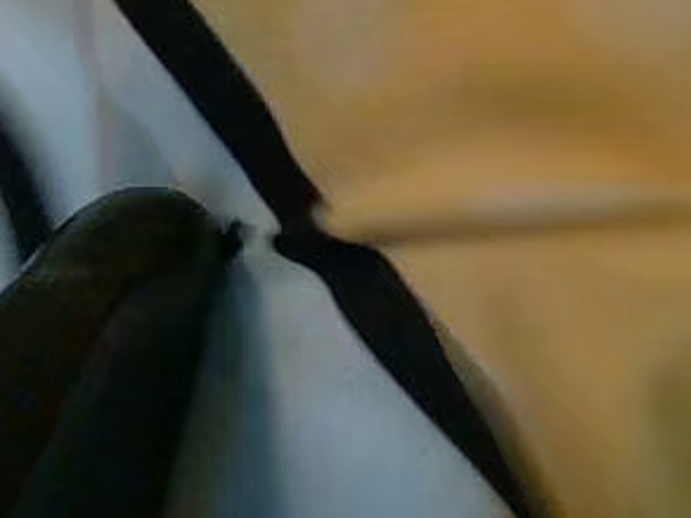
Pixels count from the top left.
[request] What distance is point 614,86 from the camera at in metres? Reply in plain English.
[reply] I'd say 0.080 metres.
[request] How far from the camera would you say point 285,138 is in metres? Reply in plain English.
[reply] I'd say 0.093 metres.
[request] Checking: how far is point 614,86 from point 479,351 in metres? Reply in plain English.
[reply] Roughly 0.026 metres.
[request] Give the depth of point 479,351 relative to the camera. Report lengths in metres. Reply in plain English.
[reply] Looks like 0.084 metres.
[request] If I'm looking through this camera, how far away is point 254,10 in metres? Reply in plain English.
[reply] It's roughly 0.092 metres from the lens.
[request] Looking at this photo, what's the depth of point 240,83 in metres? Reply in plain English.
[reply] I'd estimate 0.094 metres.
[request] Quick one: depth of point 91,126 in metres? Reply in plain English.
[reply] I'd estimate 0.099 metres.
